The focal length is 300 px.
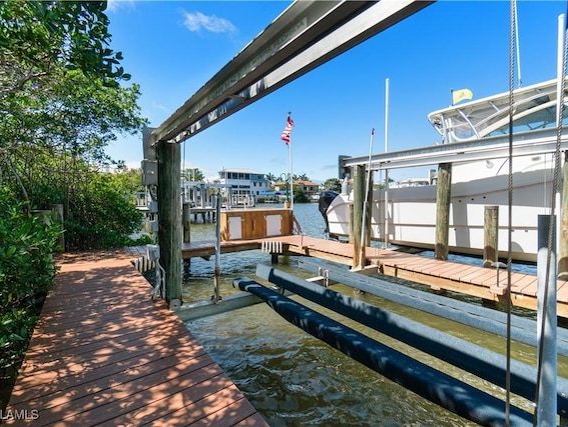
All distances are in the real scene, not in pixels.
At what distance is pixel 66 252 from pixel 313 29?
32.4 ft

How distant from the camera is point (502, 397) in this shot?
3.87 meters

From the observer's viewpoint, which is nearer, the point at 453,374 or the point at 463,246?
the point at 453,374

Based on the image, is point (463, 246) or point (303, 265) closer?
point (303, 265)

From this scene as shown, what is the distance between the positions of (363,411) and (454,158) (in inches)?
236

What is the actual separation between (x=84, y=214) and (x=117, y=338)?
24.8 feet

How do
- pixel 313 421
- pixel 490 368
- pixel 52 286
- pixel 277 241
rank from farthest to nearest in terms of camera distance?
pixel 277 241, pixel 52 286, pixel 313 421, pixel 490 368

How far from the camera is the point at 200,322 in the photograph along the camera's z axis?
20.5 ft

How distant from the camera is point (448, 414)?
140 inches

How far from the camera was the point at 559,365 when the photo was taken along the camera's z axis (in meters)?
4.49

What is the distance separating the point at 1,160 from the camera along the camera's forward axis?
6504 mm

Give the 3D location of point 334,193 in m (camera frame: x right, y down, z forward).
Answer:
(2.43, -0.95, 13.98)

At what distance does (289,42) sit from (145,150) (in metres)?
3.56

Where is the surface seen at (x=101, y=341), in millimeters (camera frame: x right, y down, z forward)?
(-2095, 1469, 3440)

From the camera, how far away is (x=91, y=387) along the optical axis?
2.63 meters

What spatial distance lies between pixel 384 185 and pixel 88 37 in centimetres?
885

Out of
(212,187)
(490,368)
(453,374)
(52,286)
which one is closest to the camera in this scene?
(490,368)

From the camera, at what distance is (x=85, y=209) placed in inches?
381

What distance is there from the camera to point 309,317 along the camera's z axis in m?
3.72

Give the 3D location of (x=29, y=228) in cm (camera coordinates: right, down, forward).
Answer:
(-282, 17, 334)

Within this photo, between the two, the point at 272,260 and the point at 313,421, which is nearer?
the point at 313,421

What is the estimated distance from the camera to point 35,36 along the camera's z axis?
3052mm

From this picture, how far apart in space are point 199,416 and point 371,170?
24.9ft
